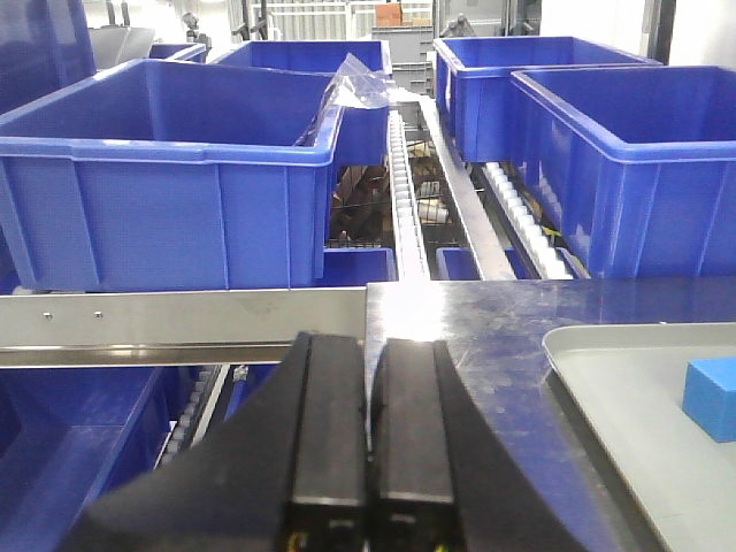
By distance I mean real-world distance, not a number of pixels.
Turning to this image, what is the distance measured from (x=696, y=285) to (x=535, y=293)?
160mm

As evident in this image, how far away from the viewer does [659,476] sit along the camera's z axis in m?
0.32

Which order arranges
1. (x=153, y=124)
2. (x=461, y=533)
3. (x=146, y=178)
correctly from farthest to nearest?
(x=153, y=124)
(x=146, y=178)
(x=461, y=533)

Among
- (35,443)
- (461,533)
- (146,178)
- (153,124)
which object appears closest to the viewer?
(461,533)

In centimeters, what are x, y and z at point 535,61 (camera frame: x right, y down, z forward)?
(39.4, -41.3, 125.1)

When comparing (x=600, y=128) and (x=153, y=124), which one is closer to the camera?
(x=600, y=128)

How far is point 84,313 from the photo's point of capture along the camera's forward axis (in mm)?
603

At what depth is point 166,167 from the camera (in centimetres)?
52.5

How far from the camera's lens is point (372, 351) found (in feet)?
1.54

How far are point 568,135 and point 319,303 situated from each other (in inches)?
13.80

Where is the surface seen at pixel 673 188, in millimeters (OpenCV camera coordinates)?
(301, -59, 543)

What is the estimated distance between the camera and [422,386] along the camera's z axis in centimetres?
9.8

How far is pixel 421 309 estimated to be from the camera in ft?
1.67

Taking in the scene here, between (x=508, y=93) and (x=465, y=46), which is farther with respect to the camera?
(x=465, y=46)

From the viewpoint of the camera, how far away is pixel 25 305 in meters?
0.58

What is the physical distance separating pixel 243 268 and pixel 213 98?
1.502 feet

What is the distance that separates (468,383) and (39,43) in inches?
27.67

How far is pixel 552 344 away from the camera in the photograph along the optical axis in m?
0.43

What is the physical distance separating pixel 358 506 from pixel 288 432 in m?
0.01

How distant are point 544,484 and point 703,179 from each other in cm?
37.0

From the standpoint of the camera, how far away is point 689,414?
35.4 cm

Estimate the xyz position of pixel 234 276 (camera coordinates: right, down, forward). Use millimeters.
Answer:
(-123, 27, 578)

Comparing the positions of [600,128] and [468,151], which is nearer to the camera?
[600,128]
